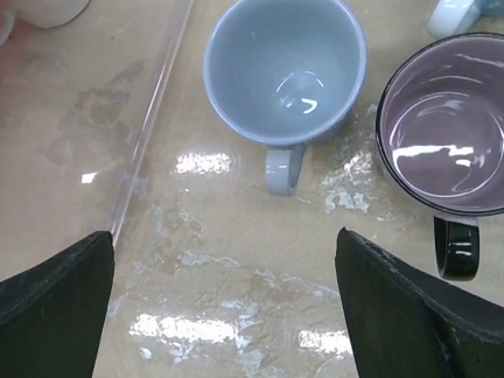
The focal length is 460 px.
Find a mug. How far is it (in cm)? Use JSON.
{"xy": [284, 64], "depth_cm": 29.1}
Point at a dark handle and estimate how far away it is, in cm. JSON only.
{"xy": [457, 239], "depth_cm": 22.6}
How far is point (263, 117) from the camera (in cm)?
28.0
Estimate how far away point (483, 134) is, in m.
0.290
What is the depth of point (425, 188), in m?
0.294
